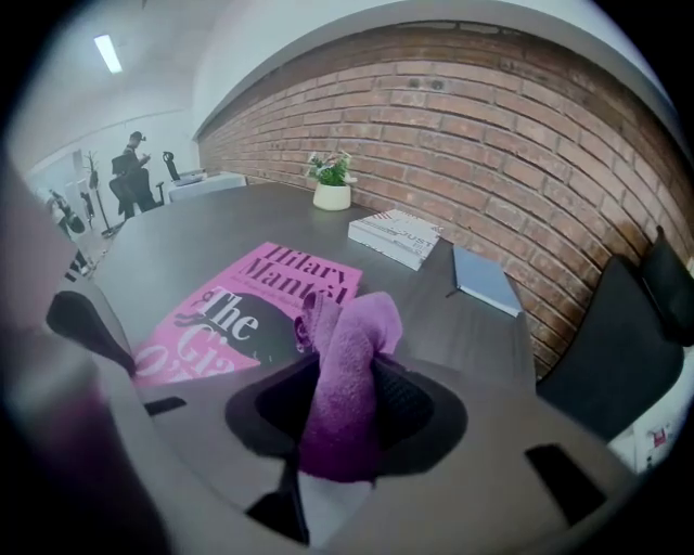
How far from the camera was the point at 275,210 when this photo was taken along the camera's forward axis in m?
0.452

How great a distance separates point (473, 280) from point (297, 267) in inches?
13.11

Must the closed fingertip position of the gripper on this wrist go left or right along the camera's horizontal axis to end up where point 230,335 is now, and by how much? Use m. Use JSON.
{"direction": "left", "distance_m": 0.094}

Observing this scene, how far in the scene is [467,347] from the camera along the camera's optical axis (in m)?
0.176

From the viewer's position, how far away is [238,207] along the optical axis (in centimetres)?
45.6

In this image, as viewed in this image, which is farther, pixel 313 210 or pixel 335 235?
pixel 313 210

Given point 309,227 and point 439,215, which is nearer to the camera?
point 309,227

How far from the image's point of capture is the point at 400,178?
1.503 ft

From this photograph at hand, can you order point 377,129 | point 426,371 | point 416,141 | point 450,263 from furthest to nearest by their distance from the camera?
point 377,129 → point 416,141 → point 450,263 → point 426,371

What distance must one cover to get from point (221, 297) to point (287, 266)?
0.088m

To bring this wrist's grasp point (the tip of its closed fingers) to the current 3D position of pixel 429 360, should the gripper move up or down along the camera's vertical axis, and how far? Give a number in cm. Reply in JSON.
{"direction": "down", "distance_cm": 4.3}

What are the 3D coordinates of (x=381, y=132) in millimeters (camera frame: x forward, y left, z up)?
(423, -112, 460)

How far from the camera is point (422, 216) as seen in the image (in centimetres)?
46.5

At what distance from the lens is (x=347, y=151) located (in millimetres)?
523

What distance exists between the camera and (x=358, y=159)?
516mm

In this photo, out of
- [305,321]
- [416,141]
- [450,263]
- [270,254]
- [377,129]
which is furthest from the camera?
[377,129]

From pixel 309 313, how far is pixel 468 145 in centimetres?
53.7

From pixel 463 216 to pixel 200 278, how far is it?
2.000ft

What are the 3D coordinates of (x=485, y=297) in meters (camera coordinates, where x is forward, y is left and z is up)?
(0.248, -0.257, -0.042)

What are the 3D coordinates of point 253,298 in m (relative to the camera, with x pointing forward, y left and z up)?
(0.157, 0.098, -0.025)

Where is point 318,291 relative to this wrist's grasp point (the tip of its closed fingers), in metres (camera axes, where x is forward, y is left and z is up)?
(0.072, 0.024, 0.035)

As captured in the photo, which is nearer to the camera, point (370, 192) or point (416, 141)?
point (416, 141)

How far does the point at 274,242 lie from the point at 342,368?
0.292 m

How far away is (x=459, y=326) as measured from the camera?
20.3cm

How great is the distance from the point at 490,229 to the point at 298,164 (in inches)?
32.83

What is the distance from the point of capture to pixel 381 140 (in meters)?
0.436

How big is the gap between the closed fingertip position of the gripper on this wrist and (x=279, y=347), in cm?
5.2
